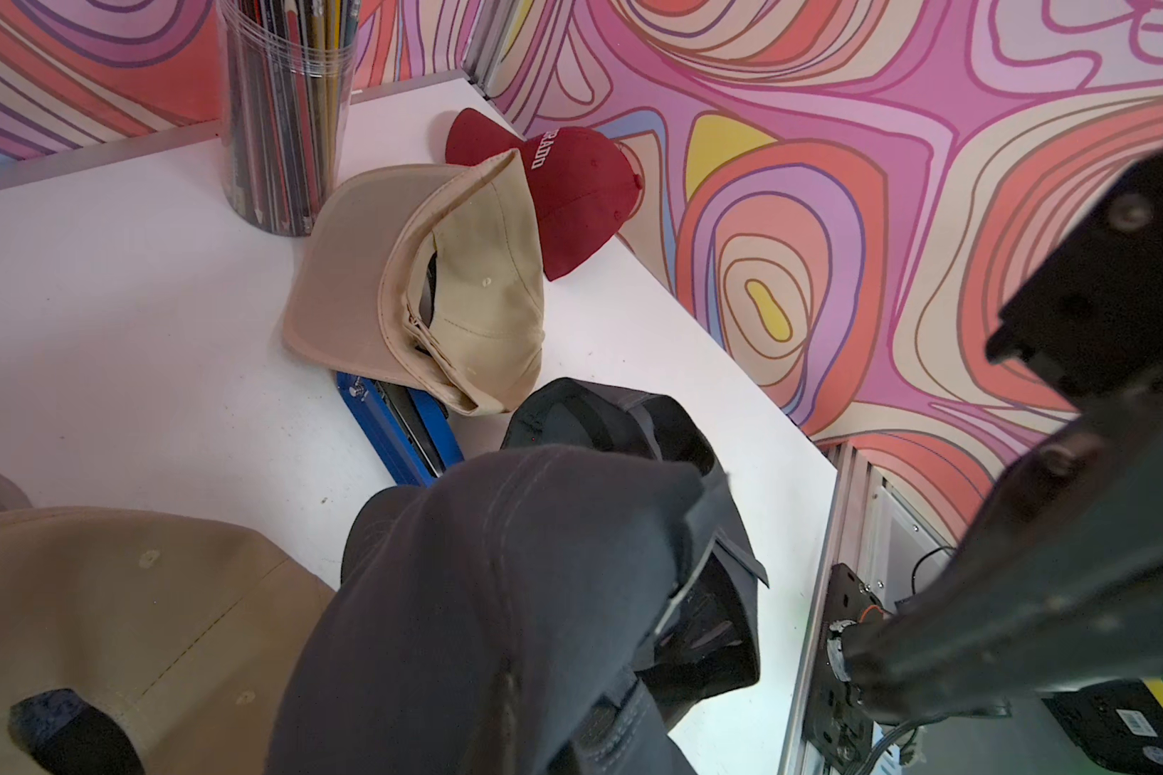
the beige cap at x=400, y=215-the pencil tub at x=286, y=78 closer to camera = pencil tub
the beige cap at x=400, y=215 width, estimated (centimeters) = 22.1
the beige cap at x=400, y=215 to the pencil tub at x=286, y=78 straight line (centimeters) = 10.8
